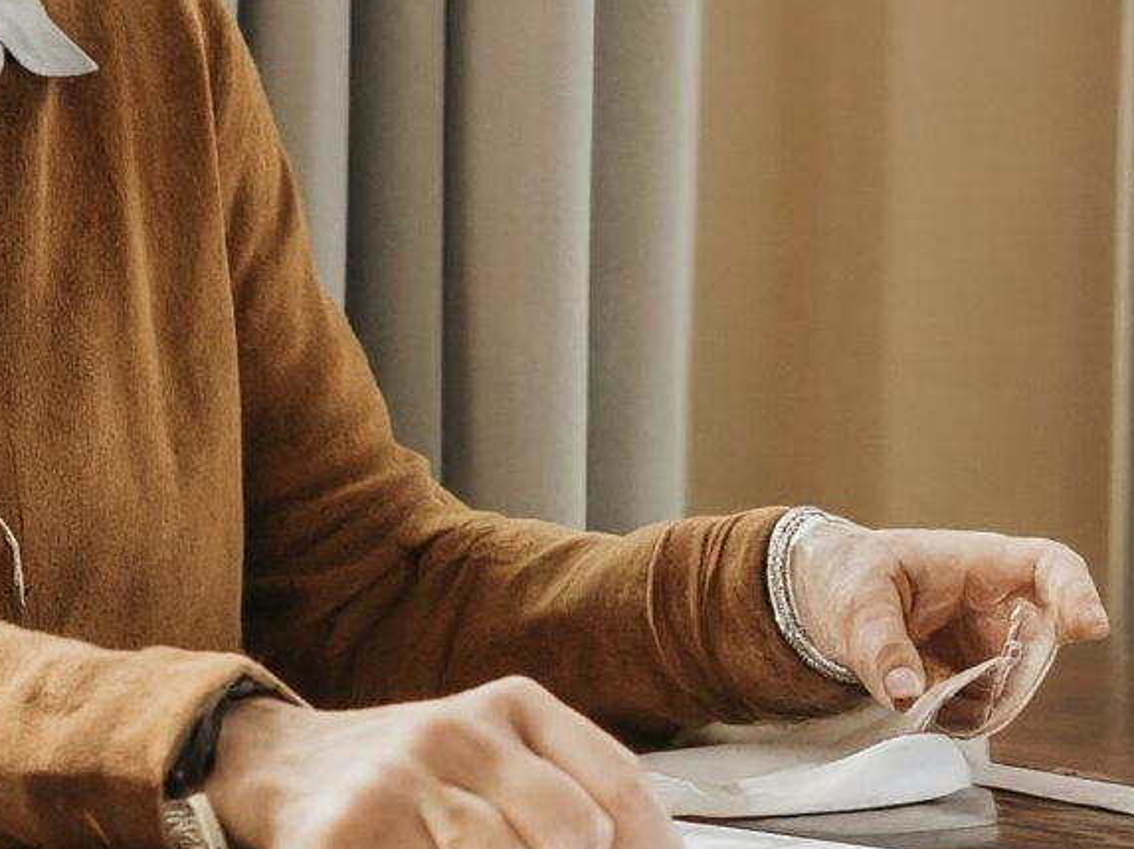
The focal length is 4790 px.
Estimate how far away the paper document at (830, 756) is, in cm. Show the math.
Edge pixels: (650, 781), (969, 746)
Physical size: about 10.9 cm
Apparent size = sqrt((969 - 650)^2 + (781 - 746)^2) = 321 px
Depth = focal length * physical size / apparent size = 4790 * 10.9 / 321 = 162.7 cm
